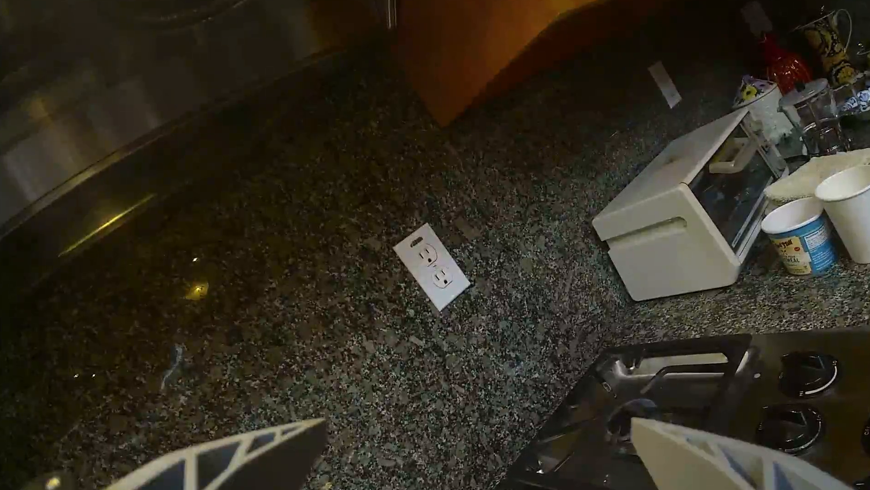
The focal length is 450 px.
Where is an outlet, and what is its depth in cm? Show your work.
Position in the image: (423, 254)
Edge pixels: (409, 235), (455, 296)
Span in pixels = √((455 - 409)² + (296 - 235)²) = 76 px
Actual span ≈ 11.1 cm
Depth = focal length · actual span / span in pixels = 450 · 11.1 / 76 = 65.7 cm
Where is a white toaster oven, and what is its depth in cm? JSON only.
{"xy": [679, 228], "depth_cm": 68.7}
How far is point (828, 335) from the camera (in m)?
0.460
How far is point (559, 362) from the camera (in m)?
0.746
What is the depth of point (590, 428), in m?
0.590
